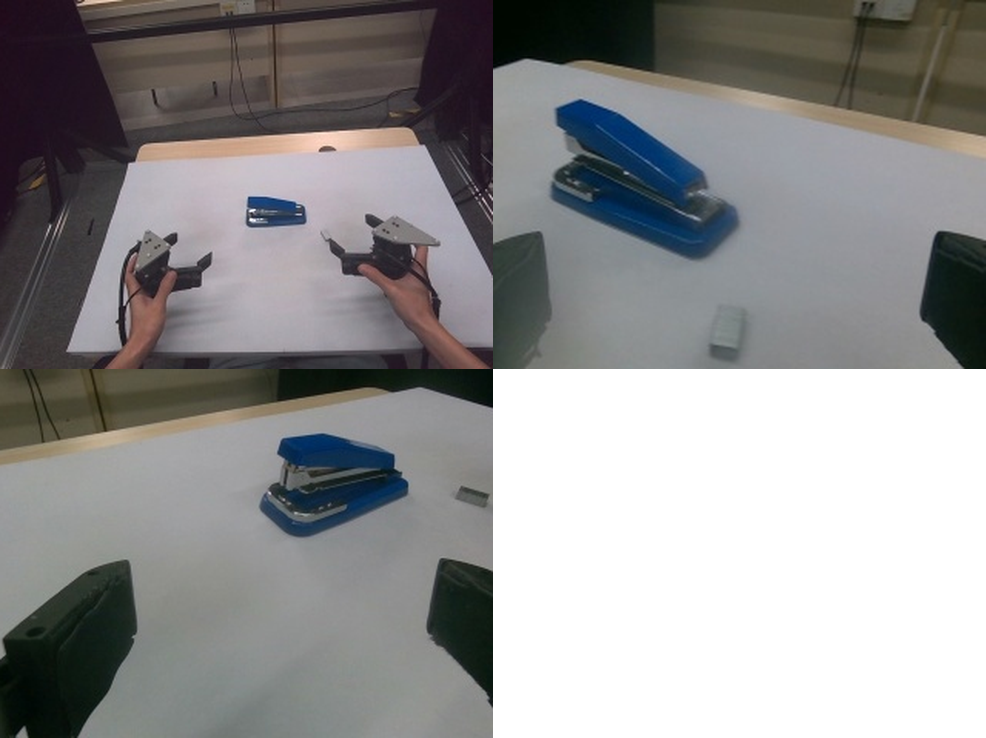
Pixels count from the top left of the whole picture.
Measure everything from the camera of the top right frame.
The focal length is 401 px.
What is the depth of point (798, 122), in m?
0.382
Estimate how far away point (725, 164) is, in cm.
32.0
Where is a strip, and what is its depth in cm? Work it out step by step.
Position in the image: (728, 330)
Edge pixels: (711, 329), (743, 336)
Size in the image = sqrt((743 - 711)^2 + (336 - 329)^2) = 33 px
Real size ≈ 1.5 cm
Depth = focal length * real size / size in the image = 401 * 1.5 / 33 = 18.2 cm
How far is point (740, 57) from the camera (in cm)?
146.3
